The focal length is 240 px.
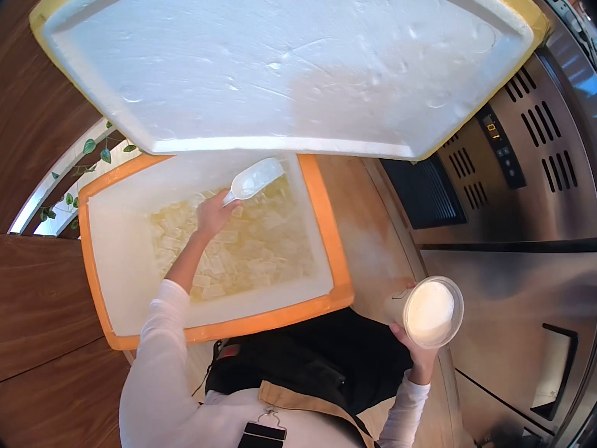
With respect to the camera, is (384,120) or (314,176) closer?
(384,120)

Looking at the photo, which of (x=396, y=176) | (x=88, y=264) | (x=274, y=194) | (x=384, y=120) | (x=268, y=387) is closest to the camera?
(x=268, y=387)

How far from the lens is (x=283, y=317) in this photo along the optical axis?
0.39 meters

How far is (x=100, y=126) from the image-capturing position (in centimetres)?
38.4

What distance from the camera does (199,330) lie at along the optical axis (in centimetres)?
37.9

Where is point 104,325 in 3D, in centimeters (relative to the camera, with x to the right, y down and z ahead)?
(-43.3, 23.0, 35.8)

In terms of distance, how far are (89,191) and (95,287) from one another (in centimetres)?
21.7

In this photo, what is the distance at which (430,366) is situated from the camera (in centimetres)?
28.0

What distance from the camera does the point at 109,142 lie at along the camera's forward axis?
35.7cm

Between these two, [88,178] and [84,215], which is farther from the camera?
[88,178]

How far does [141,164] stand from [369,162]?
720 millimetres

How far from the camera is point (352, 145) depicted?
357 mm

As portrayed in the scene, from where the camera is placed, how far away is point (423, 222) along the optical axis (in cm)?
55.3

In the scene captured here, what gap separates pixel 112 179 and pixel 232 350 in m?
0.46

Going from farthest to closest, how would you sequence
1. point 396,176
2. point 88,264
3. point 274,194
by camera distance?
point 274,194 → point 396,176 → point 88,264

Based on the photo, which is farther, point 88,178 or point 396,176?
point 88,178

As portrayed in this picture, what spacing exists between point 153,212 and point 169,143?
1.388 ft

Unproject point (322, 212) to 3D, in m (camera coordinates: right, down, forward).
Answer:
(0.041, -0.019, 0.410)

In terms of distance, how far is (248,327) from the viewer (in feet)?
1.26

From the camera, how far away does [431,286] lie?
26.3 centimetres

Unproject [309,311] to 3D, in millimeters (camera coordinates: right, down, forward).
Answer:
(20, 153, 395)

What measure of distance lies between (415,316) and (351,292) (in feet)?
0.50

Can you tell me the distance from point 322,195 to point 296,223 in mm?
266
